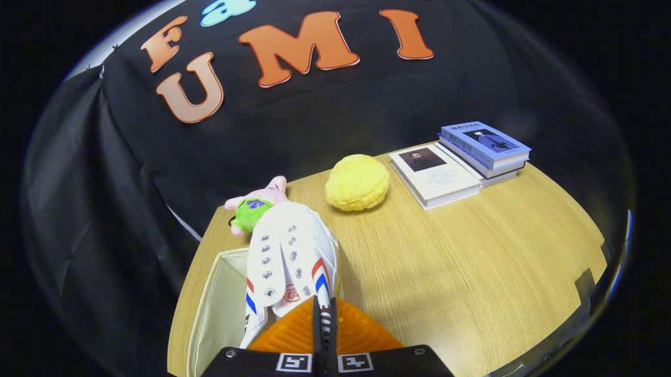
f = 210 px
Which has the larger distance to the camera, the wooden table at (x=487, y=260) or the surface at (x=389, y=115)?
The surface at (x=389, y=115).

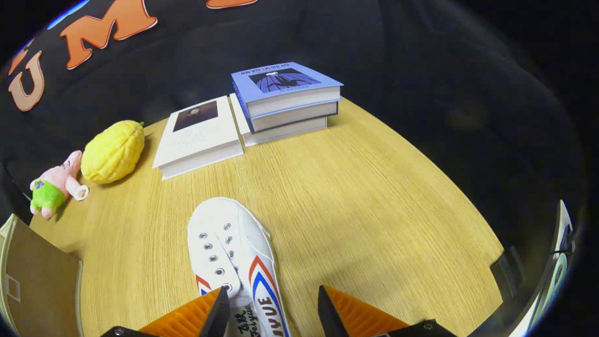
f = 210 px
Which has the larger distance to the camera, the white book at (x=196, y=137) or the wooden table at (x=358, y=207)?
The white book.

